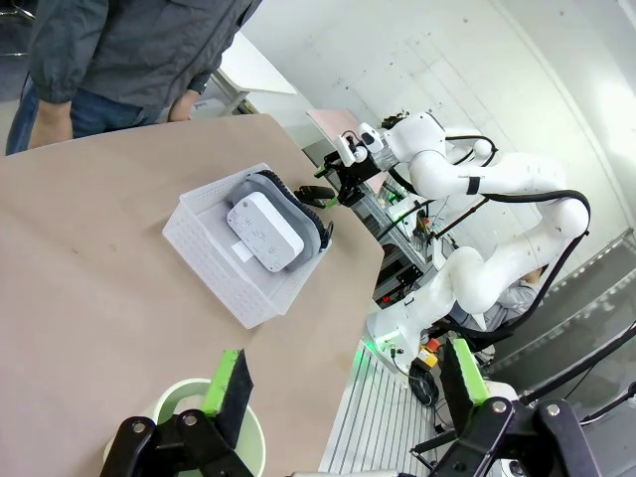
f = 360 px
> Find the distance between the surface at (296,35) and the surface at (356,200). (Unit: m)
Best guess: 2.669 m.
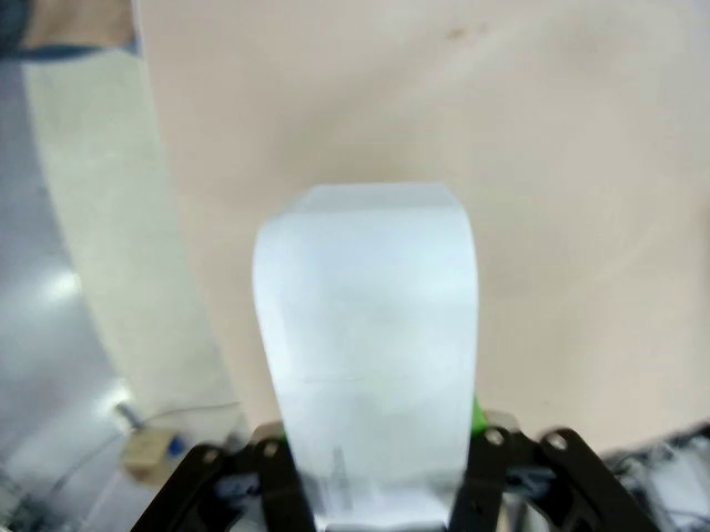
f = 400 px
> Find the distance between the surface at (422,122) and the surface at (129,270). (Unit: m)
Best guess: 1.387 m.
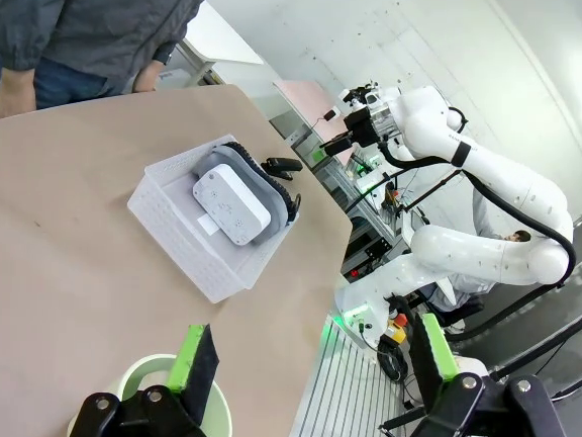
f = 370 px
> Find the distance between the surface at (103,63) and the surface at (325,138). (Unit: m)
Best guess: 1.368 m.
